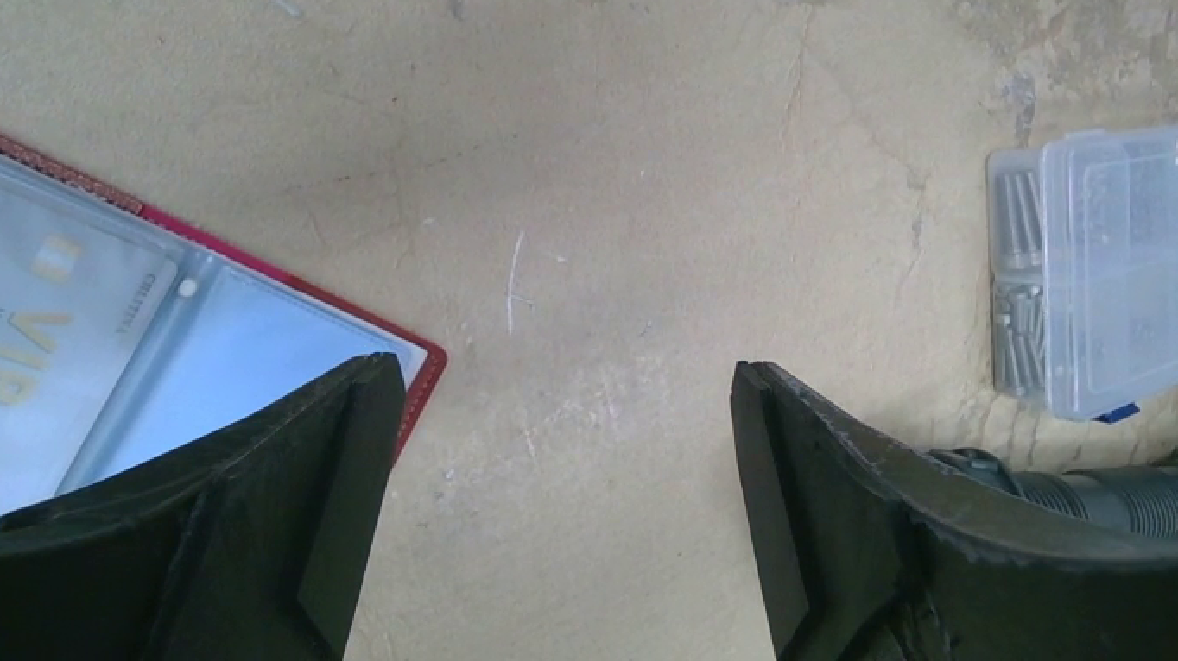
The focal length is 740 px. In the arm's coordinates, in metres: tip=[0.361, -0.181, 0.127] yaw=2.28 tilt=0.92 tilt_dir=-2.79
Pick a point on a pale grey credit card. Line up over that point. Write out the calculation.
Pale grey credit card: at (14, 289)
Where the gripper would land: (435, 321)
Error right in the image ≈ -0.115 m
Error up in the image ≈ 0.012 m
Image right, in the arm's axes = (cos(yaw), sin(yaw)) = (cos(2.28), sin(2.28)) = (-0.651, 0.759)
Image up, in the arm's axes = (-sin(yaw), cos(yaw)) = (-0.759, -0.651)
Move = error right × image right + error up × image up = -0.115 × (-0.651, 0.759) + 0.012 × (-0.759, -0.651) = (0.066, -0.095) m
Target = tip + move = (0.361, -0.181) + (0.066, -0.095) = (0.427, -0.276) m
Distance to move = √(0.066² + (-0.095)²) = 0.116 m
Lined up to begin with (within 0.02 m)? 0.116 ≥ 0.02, so no
